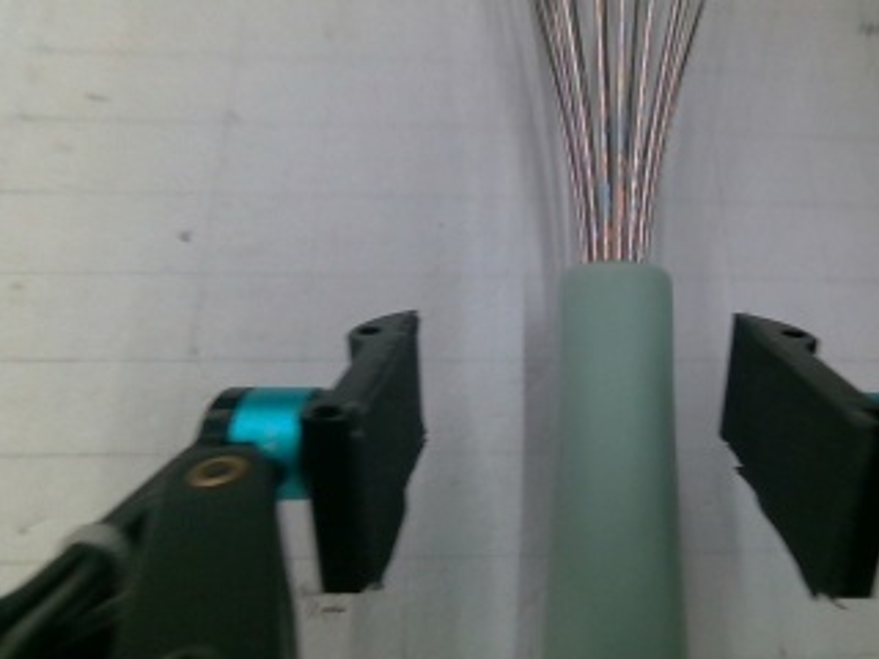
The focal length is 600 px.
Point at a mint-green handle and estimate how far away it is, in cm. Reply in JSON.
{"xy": [616, 567], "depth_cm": 9.6}
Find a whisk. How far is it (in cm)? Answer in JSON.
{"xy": [627, 424], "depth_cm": 10.1}
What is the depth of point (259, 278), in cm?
13.2
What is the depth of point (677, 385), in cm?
13.1
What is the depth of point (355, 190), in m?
0.140
